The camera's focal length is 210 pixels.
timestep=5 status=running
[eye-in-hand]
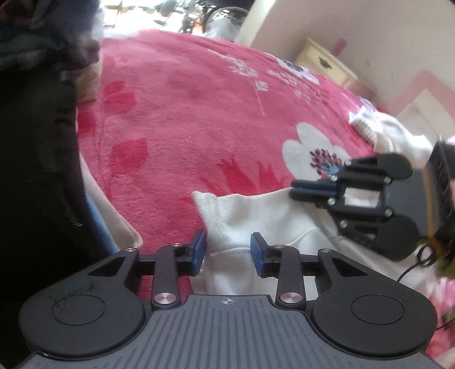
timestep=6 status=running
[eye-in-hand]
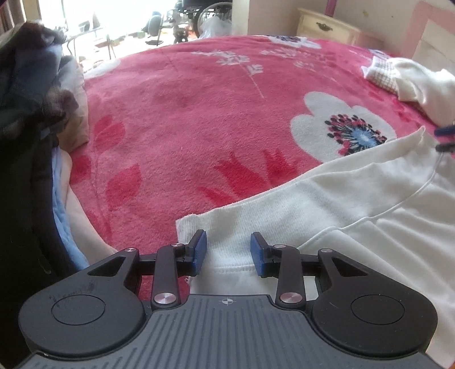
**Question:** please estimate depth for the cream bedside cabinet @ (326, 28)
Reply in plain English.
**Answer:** Estimated at 1.028 metres.

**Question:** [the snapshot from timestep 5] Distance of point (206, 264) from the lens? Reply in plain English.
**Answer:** About 0.152 metres from the camera.

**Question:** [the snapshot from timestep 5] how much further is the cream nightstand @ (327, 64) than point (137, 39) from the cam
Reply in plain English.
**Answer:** The gap is 0.884 metres.

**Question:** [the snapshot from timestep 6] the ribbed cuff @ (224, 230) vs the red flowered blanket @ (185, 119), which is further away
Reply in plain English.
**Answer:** It's the red flowered blanket.

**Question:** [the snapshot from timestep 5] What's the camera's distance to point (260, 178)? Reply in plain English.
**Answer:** Approximately 0.262 metres.

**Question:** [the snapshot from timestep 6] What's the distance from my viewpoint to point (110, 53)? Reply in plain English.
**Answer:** The camera is 1.573 metres from point (110, 53).

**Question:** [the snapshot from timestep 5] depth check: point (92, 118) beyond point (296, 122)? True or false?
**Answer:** False

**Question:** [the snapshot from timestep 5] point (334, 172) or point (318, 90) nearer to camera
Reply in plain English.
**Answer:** Pretty sure it's point (334, 172).

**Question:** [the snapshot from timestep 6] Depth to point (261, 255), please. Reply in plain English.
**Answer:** 0.112 metres from the camera.

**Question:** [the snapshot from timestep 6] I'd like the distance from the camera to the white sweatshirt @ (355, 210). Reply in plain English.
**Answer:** About 0.162 metres.

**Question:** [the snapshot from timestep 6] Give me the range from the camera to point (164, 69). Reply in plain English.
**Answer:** Maybe 0.357 metres.

